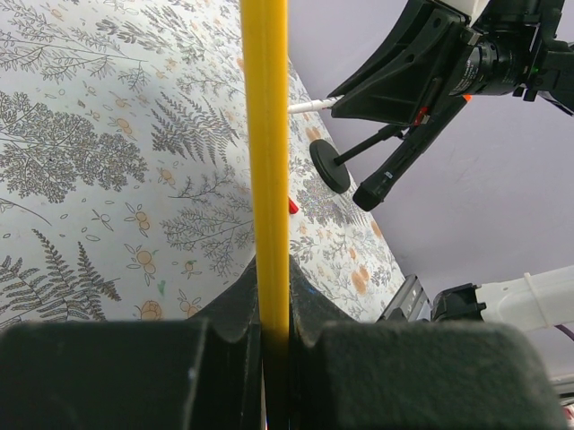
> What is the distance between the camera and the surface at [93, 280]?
236 mm
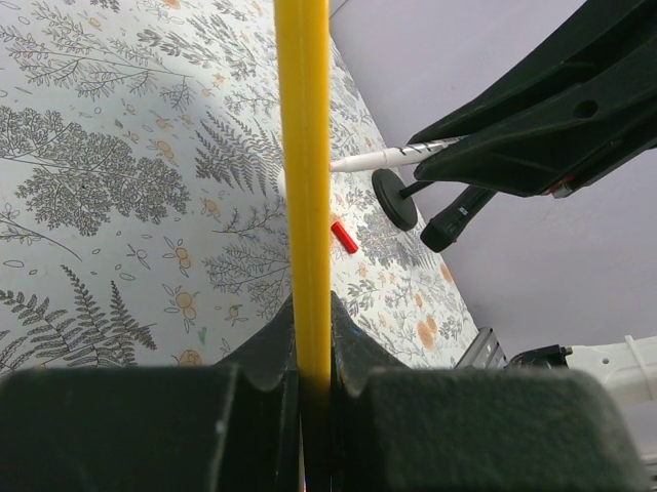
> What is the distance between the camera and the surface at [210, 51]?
443 mm
